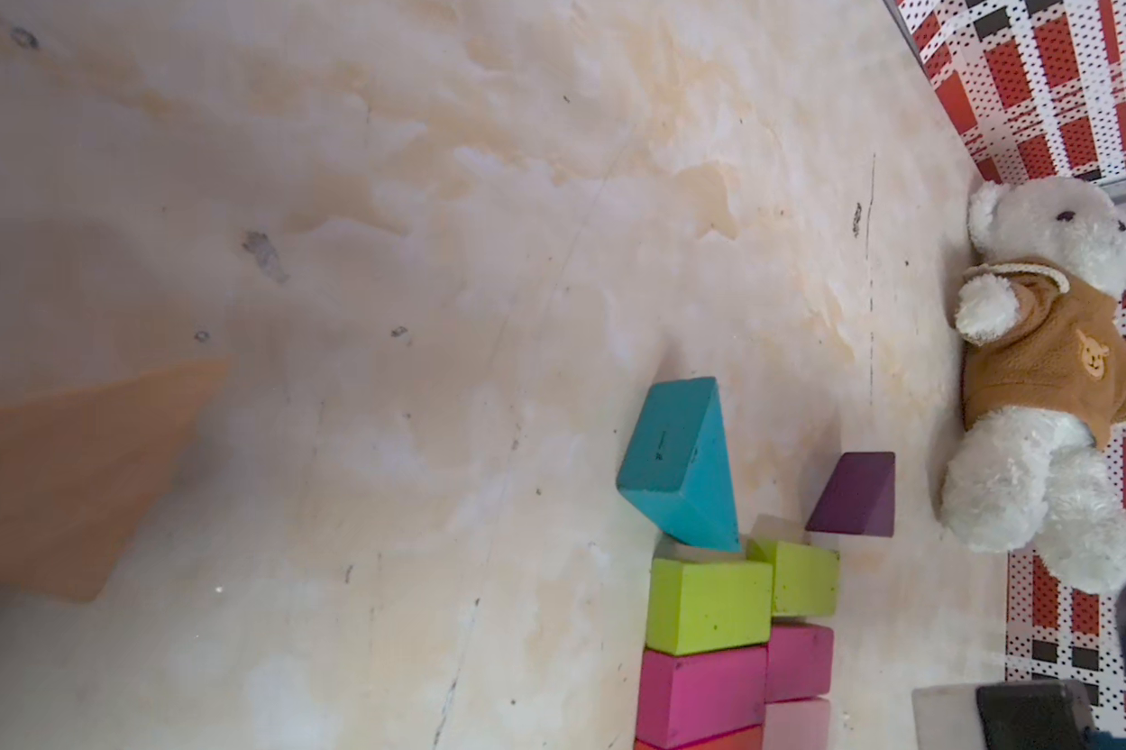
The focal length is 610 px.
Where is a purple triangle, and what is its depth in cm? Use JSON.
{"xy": [855, 498], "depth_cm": 30.4}
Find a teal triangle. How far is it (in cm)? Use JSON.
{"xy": [679, 467], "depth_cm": 19.2}
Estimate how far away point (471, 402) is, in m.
0.167
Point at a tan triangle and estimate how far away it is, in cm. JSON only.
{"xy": [7, 477], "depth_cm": 8.2}
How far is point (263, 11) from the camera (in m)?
0.131
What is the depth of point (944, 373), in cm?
46.3
